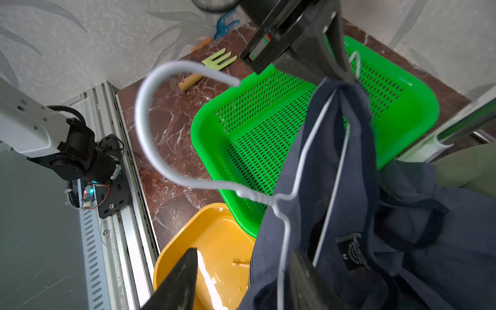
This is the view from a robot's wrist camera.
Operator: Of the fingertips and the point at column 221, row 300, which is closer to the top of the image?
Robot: The fingertips.
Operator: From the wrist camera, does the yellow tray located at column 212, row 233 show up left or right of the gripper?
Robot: Left.
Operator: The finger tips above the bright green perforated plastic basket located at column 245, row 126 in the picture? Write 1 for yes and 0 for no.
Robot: 0.
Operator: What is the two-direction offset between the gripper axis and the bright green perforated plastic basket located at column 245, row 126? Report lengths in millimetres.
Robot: 4 mm to the right, then 37 mm down.
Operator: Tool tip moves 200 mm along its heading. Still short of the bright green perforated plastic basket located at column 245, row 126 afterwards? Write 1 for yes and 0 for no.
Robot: 1
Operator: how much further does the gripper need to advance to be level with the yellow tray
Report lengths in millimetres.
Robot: 173 mm.
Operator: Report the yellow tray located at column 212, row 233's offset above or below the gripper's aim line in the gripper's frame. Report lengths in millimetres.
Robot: 183 mm down.
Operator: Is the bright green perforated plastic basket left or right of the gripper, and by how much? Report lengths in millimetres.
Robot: 4 mm to the right.
